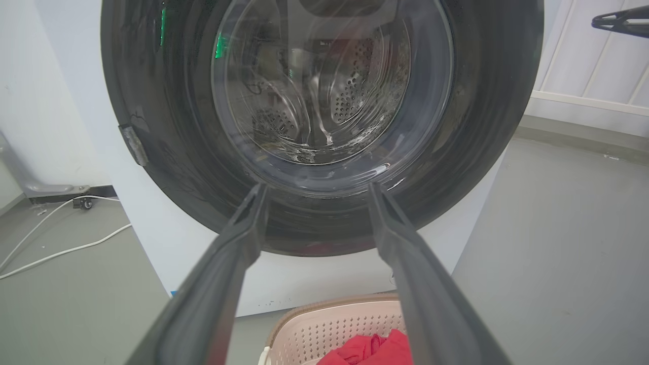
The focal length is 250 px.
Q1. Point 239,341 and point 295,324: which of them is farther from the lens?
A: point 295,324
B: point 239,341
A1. B: point 239,341

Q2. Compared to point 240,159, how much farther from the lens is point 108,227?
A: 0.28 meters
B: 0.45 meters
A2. B: 0.45 meters

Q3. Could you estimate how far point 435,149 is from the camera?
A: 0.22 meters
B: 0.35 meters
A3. B: 0.35 meters

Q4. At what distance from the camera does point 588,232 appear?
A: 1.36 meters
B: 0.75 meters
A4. B: 0.75 meters

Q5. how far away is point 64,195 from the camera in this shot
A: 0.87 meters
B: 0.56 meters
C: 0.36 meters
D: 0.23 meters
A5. A: 0.87 meters

